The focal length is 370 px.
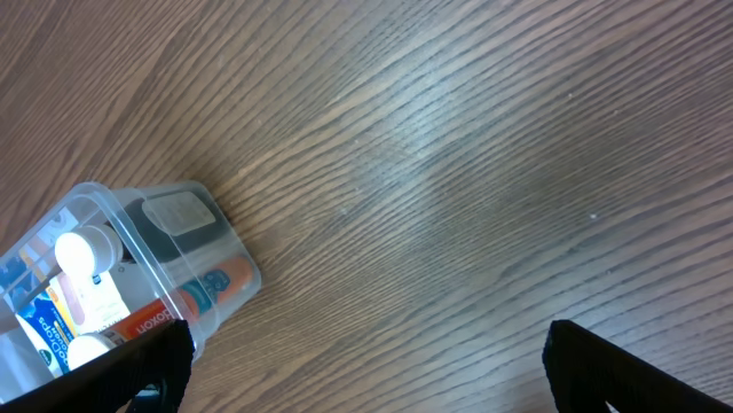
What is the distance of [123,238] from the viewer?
223 millimetres

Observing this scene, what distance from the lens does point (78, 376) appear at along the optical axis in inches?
2.53

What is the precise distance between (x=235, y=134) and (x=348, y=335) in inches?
7.42

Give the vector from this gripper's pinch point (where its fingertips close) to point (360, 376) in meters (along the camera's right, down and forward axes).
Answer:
(-0.002, 0.111, 0.219)

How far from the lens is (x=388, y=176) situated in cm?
26.8

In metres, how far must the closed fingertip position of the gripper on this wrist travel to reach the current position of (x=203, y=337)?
0.175

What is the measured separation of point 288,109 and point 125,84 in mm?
159

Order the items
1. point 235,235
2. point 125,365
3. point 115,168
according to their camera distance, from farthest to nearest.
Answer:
point 115,168
point 235,235
point 125,365

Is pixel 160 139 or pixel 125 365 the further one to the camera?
pixel 160 139

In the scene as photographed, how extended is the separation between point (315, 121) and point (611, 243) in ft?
0.708

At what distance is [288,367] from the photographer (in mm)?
335

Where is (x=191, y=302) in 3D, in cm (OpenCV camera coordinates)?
(-10.9, 6.1, 23.4)

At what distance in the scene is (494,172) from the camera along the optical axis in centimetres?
24.7

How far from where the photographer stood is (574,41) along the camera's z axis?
0.713ft

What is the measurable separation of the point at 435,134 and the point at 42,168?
1.291 ft

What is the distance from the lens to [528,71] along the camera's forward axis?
22.8 centimetres

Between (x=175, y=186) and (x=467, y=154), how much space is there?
0.729 feet

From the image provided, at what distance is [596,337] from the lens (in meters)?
0.079

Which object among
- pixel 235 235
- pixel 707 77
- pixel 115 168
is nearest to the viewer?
pixel 707 77

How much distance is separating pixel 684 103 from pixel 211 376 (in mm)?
433

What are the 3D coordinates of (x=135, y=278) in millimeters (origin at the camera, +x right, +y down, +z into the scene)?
(-211, 68, 342)

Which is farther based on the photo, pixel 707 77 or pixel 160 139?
pixel 160 139

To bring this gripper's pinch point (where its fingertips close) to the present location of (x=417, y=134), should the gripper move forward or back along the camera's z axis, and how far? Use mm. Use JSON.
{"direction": "forward", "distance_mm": 161}

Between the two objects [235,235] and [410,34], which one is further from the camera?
[235,235]

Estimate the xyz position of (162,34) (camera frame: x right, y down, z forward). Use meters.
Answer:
(-0.163, -0.138, 0.299)

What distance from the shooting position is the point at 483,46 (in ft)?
0.761

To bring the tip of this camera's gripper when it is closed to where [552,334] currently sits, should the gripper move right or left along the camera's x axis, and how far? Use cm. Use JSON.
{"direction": "right", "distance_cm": 4.7}
